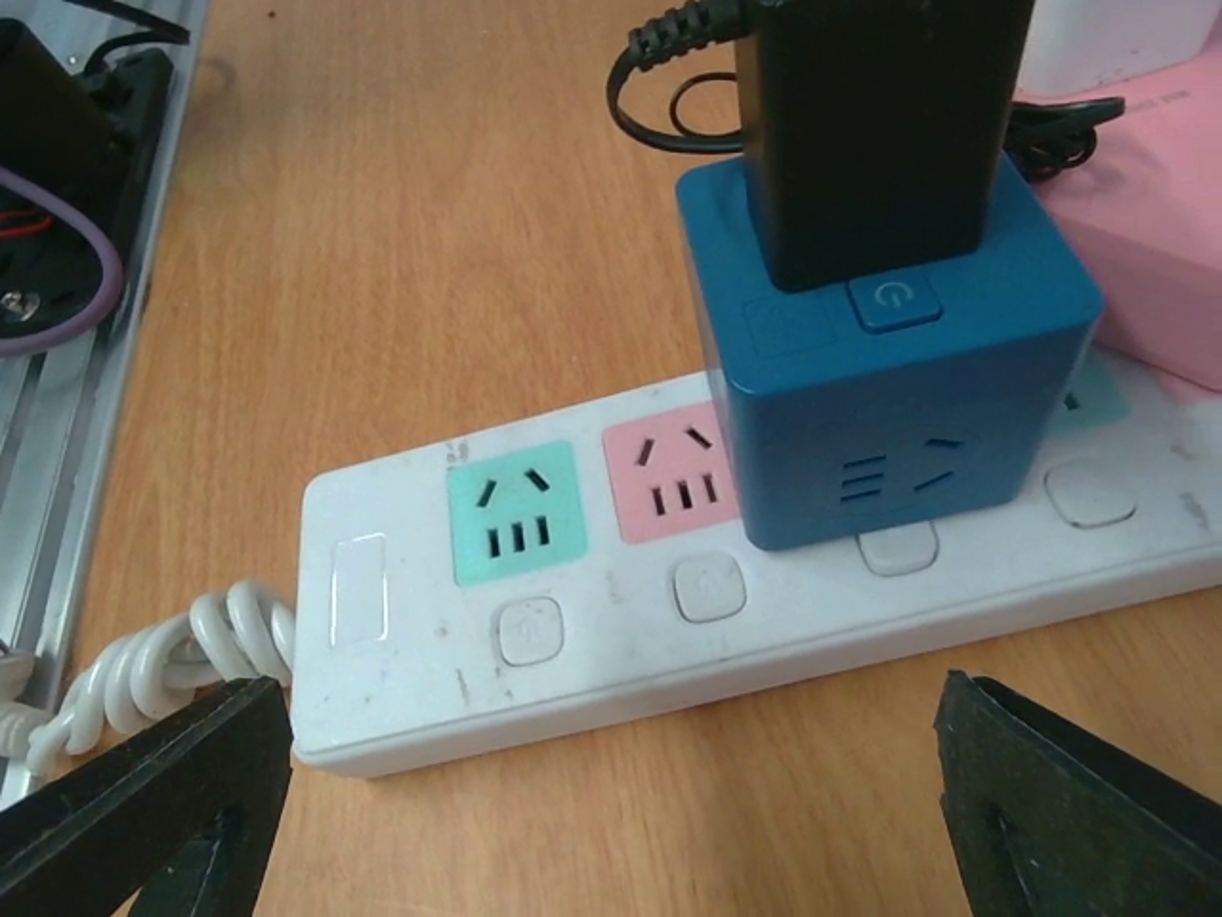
Sweeping a sheet leftward across the whole view, which ends up covered last: the power button near x=892, y=300 or the socket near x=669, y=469?
a) the socket
b) the power button
-> a)
If the photo is flipped horizontally, on which side of the power button near x=892, y=300 would the socket appear: left or right?
a) left
b) right
-> b)
Working up from the photo's lower edge, would the power button near x=892, y=300 be met sooner than the socket?
a) no
b) yes
-> a)
A time-of-flight sensor at the camera times light round trips. Which gives the longer round trip: the power button near x=892, y=300 or the socket?
a) the socket
b) the power button
-> a)
